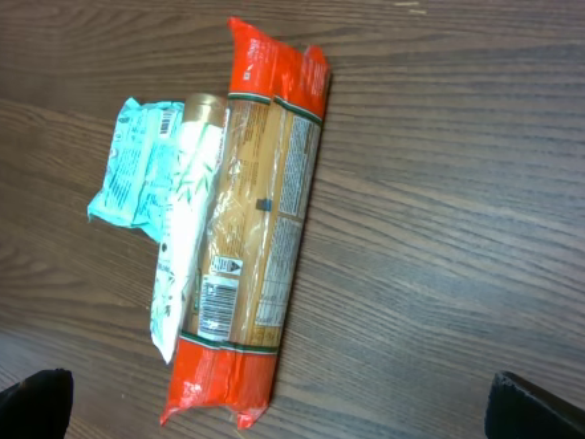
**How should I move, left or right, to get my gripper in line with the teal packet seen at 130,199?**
left

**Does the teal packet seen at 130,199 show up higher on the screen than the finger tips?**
yes

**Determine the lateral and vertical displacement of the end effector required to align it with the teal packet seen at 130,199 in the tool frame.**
left: 0.130 m, down: 0.057 m

